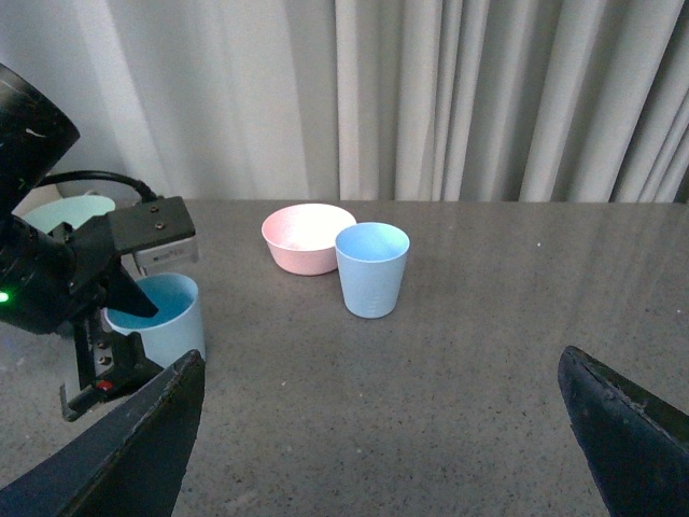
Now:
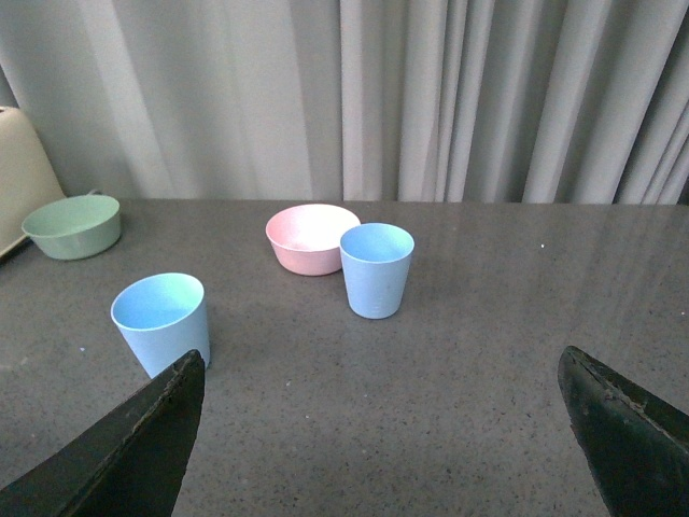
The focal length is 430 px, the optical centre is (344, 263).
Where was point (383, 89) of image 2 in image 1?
[379, 88]
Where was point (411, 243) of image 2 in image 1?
[407, 243]
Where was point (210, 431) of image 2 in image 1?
[205, 431]
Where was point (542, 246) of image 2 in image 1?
[538, 244]
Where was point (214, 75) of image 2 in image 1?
[210, 75]
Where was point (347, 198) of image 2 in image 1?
[343, 198]
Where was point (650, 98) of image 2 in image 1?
[646, 96]
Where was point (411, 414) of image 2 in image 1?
[407, 413]
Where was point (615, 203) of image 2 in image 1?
[611, 201]
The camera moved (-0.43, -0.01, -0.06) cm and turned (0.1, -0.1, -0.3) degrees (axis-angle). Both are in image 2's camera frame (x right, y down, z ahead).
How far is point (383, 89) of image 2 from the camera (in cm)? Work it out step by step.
Match in image 1: (379, 88)
Lens distortion: small
Without the rotation = (379, 88) rotated by (-0.1, 0.1, 0.3) degrees = (381, 89)
Parallax in x = 381 - 383 = -2 px, too small to triangulate
Estimated depth ≈ 61.9 cm
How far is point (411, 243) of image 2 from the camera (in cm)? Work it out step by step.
Match in image 1: (407, 243)
Lens distortion: small
Without the rotation = (407, 243) rotated by (-0.1, 0.1, 0.3) degrees = (408, 244)
Parallax in x = 408 - 411 = -3 px, too small to triangulate
Estimated depth ≈ 43.7 cm
